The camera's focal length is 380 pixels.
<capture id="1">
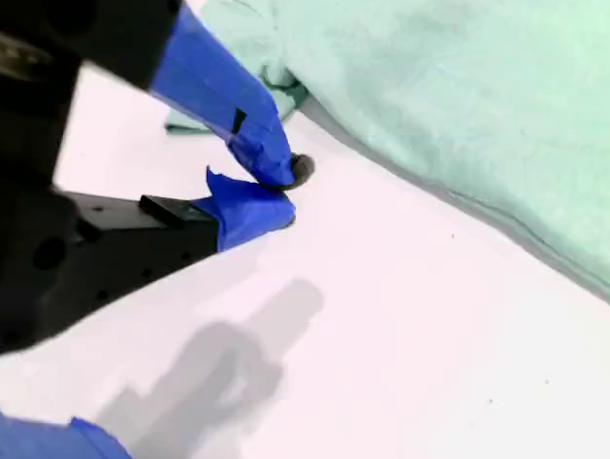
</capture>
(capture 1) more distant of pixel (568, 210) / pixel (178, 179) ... Pixel (178, 179)
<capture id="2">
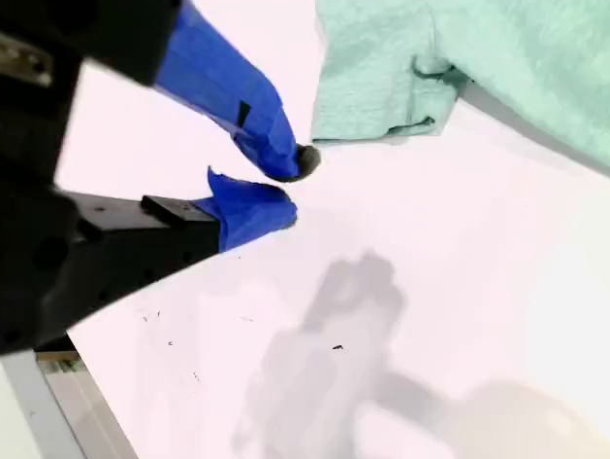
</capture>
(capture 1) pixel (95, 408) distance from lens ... 154 millimetres
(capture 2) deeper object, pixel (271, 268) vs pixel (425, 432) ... Pixel (271, 268)
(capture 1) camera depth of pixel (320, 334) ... 134 millimetres
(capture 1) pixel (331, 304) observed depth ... 138 millimetres
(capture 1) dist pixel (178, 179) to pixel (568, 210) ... 167 millimetres
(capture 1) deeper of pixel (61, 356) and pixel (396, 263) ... Pixel (61, 356)
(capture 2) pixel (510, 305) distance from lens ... 123 millimetres
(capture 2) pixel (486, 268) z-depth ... 129 millimetres
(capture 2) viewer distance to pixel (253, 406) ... 183 millimetres
